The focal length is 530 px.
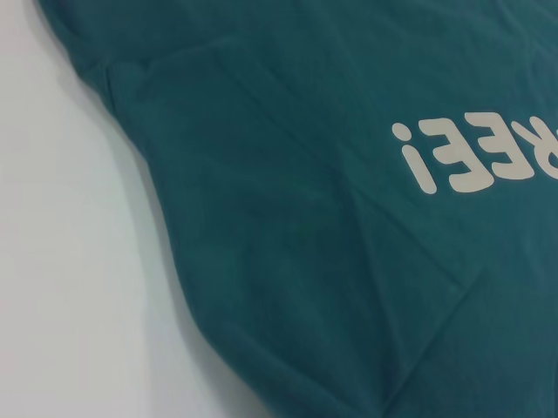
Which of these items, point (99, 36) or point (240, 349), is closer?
point (240, 349)

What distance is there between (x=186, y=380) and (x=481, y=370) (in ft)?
0.45

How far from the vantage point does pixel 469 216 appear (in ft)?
0.98

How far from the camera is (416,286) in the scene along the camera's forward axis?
0.26 meters

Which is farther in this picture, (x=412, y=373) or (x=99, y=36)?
(x=99, y=36)

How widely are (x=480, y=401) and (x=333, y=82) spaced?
0.19 metres

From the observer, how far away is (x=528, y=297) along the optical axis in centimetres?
28.1

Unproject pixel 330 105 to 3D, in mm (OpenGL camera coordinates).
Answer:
(33, 62, -305)

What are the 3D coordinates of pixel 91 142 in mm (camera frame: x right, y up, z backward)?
(-84, 32, -246)

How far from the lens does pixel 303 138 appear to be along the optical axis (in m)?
0.28

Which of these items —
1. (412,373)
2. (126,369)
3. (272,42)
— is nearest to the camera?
(126,369)

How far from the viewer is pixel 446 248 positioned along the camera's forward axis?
27.8cm

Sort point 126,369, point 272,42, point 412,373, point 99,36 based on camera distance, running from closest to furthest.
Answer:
1. point 126,369
2. point 412,373
3. point 99,36
4. point 272,42

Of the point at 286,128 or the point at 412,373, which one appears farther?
the point at 286,128

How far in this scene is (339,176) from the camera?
278mm

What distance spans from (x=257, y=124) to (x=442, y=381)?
0.15 meters

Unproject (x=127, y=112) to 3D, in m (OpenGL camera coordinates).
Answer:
(-0.070, 0.048, -0.256)

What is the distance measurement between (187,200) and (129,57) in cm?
9.0

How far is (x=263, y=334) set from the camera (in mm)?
218

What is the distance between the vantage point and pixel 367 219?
27.0 centimetres

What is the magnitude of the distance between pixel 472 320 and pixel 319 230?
0.09m

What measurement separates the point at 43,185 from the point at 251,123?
4.21 inches

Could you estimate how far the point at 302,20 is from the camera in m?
0.34
